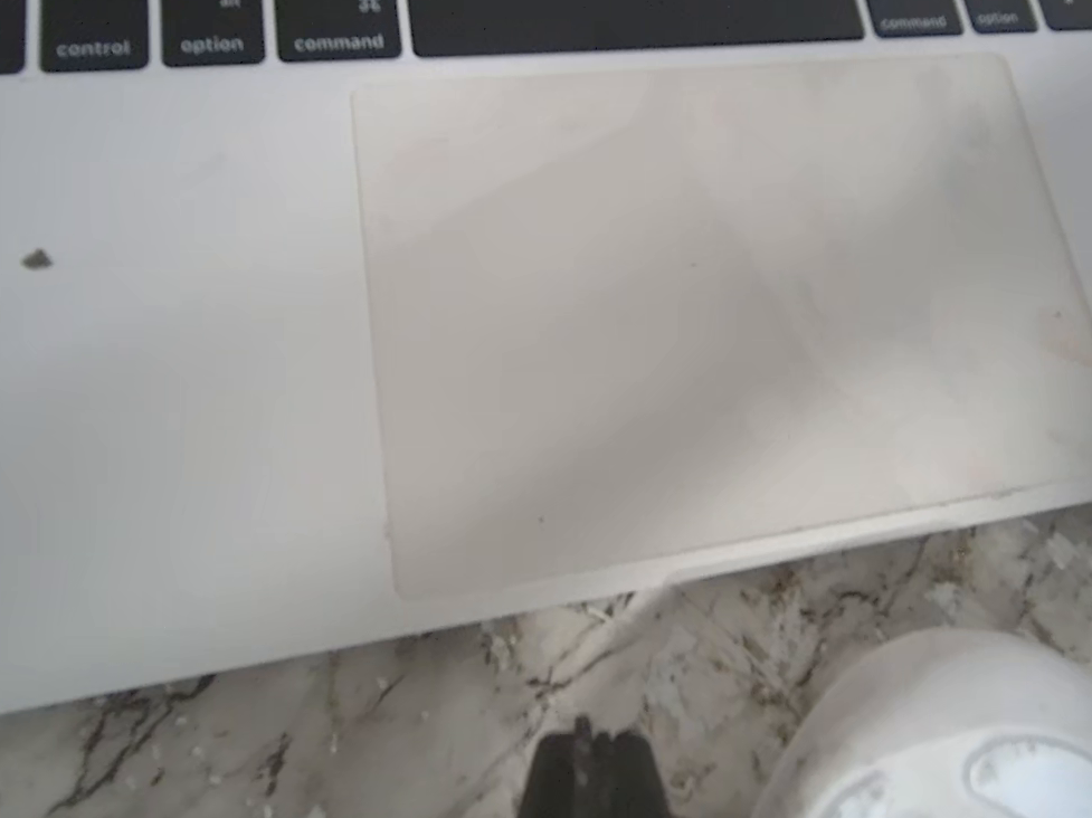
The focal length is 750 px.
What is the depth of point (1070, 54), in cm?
17.0
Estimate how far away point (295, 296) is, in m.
0.126
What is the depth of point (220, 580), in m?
0.112
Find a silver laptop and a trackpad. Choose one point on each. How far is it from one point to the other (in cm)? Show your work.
Silver laptop: at (540, 133), depth: about 14.2 cm
Trackpad: at (733, 311), depth: about 13.9 cm
Difference in the image plane: about 4.8 cm
Depth difference = 14.2 - 13.9 = 0.3 cm
Distance = sqrt(difference in the image plane^2 + depth difference^2) = sqrt(4.8^2 + 0.3^2) = 4.8 cm
